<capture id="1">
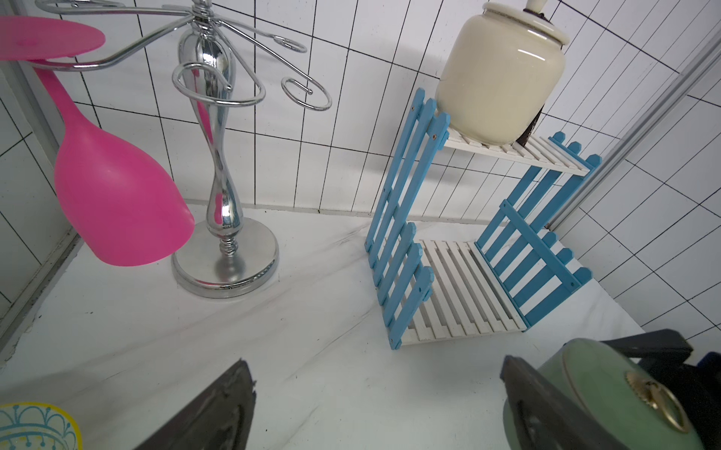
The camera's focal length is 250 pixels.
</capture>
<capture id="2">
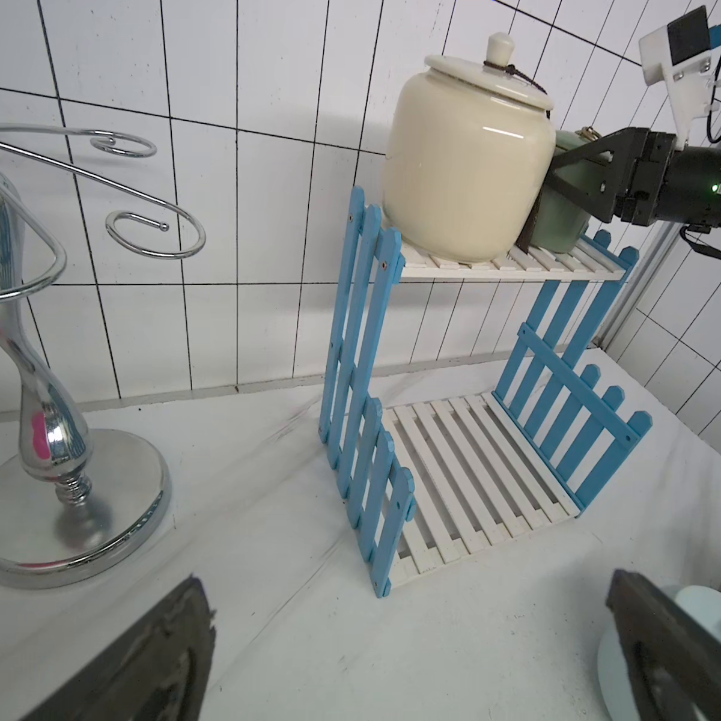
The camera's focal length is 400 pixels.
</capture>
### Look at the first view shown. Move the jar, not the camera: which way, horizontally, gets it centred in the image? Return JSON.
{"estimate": "left"}

